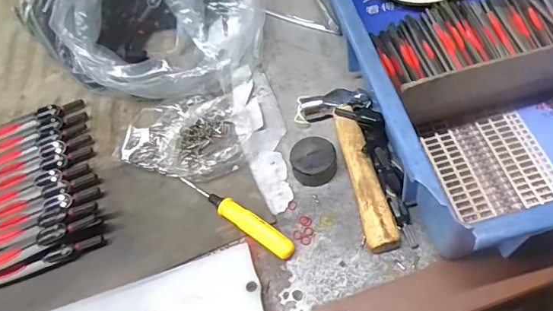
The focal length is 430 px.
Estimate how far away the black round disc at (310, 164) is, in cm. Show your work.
Edges: (313, 136), (313, 187)
True span parallel to the image plane ≈ 4.3 cm
Apparent span = 187 - 136 = 51 px
Depth = focal length * true span / apparent span = 430 * 4.3 / 51 = 36.3 cm
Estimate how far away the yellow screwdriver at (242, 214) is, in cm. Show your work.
Edges: (179, 176), (290, 257)
True span parallel to the image plane ≈ 10.9 cm
Apparent span = sqrt((290 - 179)^2 + (257 - 176)^2) = 137 px
Depth = focal length * true span / apparent span = 430 * 10.9 / 137 = 34.2 cm
